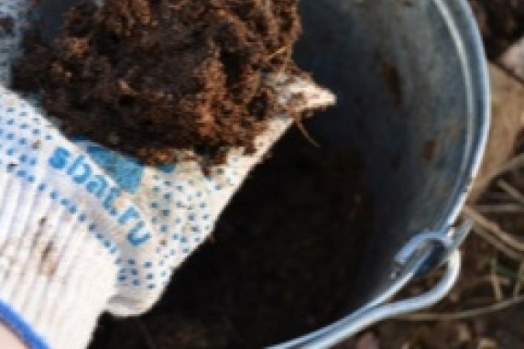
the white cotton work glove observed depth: 25in
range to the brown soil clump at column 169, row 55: 26in
